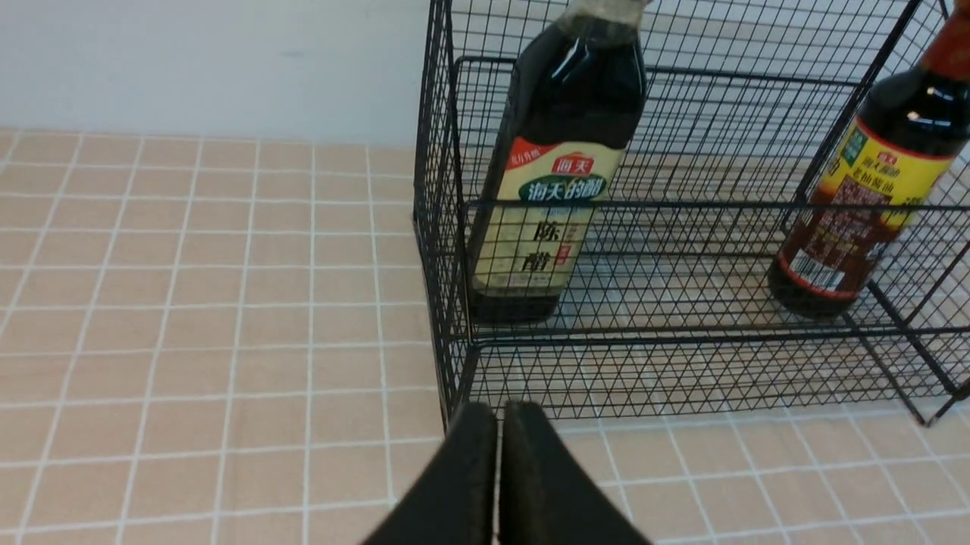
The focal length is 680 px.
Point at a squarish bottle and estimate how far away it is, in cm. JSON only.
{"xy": [577, 91], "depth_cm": 35.8}
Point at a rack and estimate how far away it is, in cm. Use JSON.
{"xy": [682, 358], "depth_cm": 50.7}
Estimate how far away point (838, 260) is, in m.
0.47
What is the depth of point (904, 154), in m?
0.41
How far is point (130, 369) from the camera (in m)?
0.43
